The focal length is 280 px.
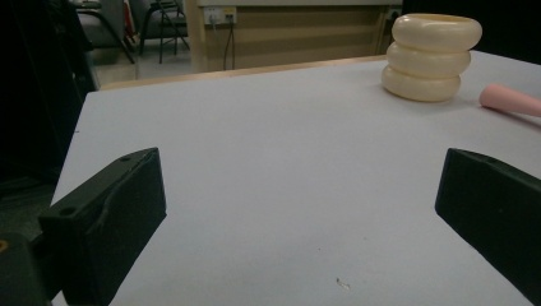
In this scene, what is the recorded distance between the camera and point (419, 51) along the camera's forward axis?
0.346 m

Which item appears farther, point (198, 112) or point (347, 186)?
point (198, 112)

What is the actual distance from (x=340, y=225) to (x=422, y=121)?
8.27 inches

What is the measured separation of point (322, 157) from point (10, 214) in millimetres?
1397

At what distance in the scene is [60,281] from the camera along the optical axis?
6.0 cm

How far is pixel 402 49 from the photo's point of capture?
14.16 inches

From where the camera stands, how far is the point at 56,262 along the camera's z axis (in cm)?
5.9

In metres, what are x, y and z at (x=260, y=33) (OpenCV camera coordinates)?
(-0.055, -0.687, 1.590)

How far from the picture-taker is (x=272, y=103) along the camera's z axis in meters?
0.361

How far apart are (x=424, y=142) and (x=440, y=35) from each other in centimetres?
14.0

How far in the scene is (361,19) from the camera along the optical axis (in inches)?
69.34

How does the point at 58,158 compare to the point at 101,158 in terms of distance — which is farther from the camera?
the point at 58,158

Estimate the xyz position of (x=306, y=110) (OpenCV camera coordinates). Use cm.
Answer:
(4.5, -5.4, 34.7)

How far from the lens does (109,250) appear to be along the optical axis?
6.6 centimetres

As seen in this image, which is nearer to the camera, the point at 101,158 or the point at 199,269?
the point at 199,269

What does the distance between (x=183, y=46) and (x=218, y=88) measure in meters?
3.567

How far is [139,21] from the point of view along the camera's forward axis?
342.4 cm

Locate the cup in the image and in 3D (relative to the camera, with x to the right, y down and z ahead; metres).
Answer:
[433, 58], at (0.201, -0.118, 0.340)
